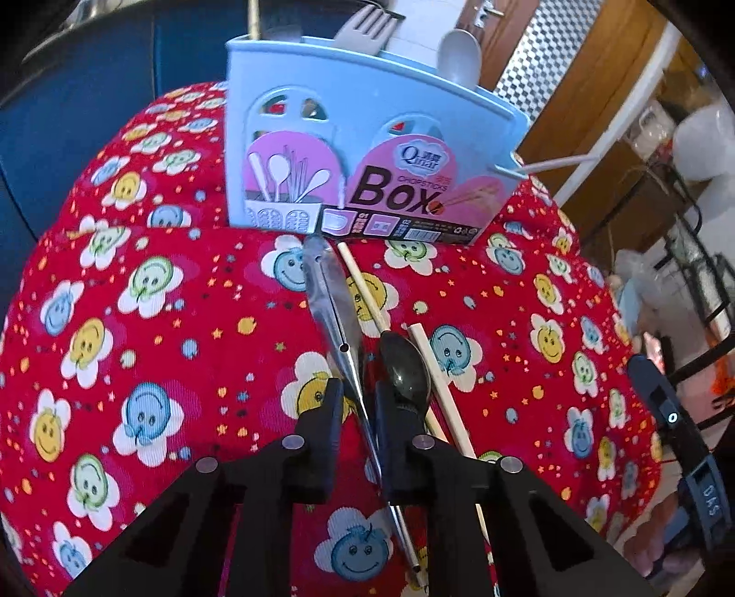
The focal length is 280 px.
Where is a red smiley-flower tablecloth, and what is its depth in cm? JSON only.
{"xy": [138, 348], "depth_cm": 10.8}
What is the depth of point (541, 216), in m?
0.268
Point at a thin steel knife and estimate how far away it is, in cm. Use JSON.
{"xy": [338, 322], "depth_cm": 12.9}
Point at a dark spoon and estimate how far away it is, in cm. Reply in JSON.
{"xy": [404, 367], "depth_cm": 12.8}
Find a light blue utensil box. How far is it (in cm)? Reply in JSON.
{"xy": [364, 147], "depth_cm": 12.0}
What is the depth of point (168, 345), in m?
0.114
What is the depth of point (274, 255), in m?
0.152
